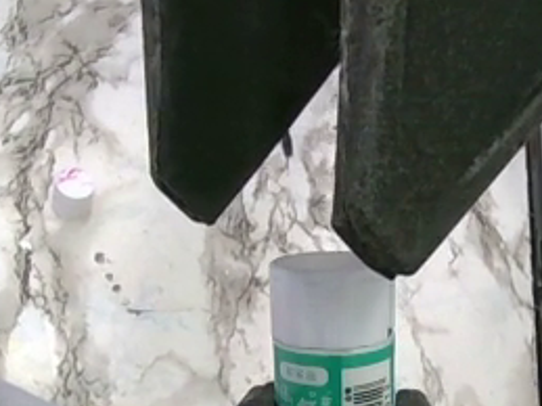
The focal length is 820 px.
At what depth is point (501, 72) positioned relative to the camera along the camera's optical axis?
9.8 cm

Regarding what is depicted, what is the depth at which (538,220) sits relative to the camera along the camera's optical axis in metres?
0.580

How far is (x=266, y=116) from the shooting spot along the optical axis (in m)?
0.147

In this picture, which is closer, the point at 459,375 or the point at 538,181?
the point at 459,375

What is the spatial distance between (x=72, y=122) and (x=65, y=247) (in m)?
0.086

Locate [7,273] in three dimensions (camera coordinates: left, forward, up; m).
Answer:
(0.132, 0.432, -0.037)

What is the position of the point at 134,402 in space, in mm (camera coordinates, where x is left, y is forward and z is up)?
(67, 411, -100)

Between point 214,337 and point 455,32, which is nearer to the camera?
point 455,32

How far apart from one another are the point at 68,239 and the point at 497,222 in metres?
0.288

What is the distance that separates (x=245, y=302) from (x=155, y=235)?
6.3 centimetres

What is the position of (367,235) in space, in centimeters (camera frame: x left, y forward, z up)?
(-1.1, 9.3, -0.4)

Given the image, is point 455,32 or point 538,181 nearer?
point 455,32

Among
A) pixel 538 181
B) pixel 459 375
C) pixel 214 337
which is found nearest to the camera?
pixel 214 337

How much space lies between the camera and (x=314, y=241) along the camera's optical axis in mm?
505

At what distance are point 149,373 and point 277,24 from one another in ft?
1.005

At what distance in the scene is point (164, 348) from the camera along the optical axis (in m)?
0.433

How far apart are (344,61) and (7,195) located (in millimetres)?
393

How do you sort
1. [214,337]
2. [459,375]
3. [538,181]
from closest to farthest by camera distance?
[214,337], [459,375], [538,181]

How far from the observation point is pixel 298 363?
123 millimetres

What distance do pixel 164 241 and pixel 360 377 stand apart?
1.177 feet

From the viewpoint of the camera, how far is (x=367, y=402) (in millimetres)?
122

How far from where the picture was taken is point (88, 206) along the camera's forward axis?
1.514 feet

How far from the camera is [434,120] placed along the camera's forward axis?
0.308ft
